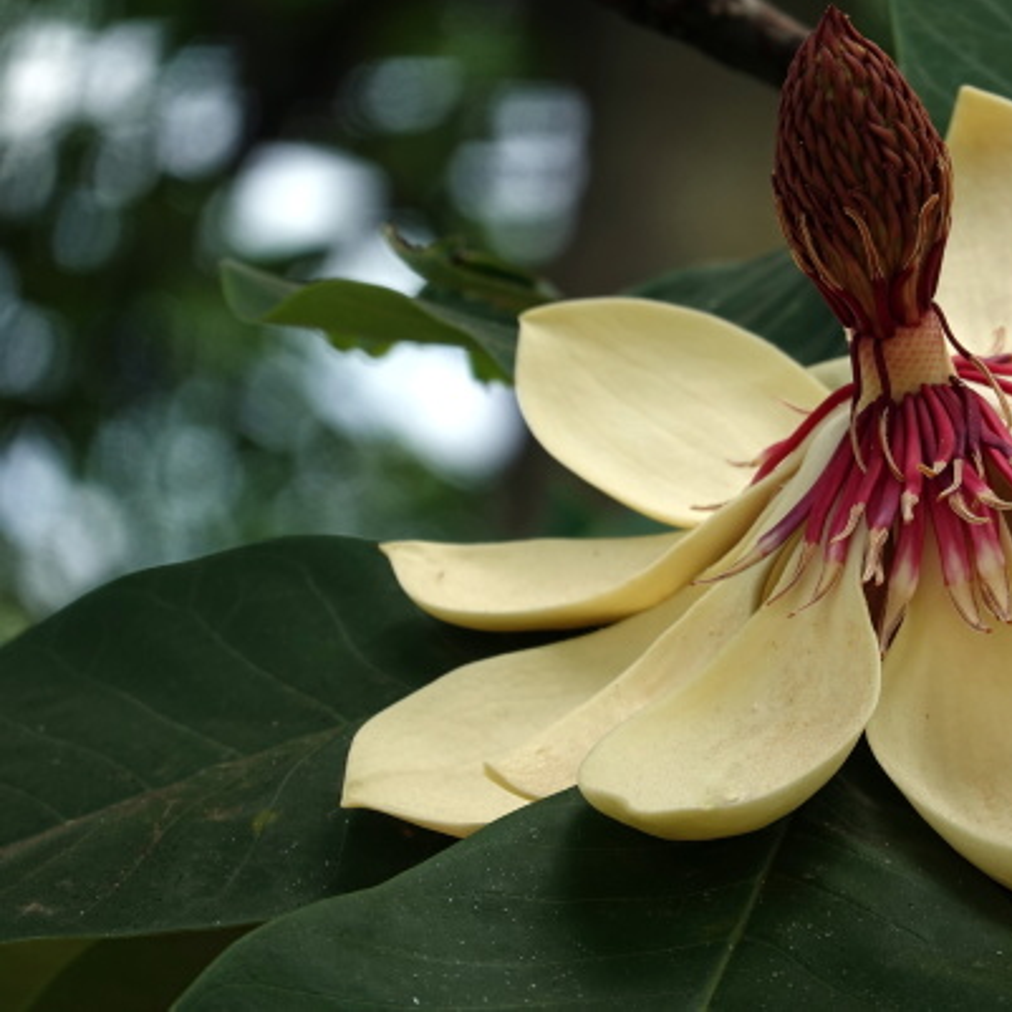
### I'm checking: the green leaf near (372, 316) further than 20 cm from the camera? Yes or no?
Yes.

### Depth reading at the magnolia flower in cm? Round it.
About 33 cm.

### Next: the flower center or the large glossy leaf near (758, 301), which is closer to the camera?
The flower center.

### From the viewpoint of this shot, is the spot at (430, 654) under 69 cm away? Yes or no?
Yes.

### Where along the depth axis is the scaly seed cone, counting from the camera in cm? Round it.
About 33 cm.

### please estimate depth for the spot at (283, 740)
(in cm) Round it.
About 35 cm.

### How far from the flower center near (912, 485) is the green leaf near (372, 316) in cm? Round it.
About 11 cm.

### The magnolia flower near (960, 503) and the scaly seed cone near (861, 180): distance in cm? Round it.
About 3 cm.

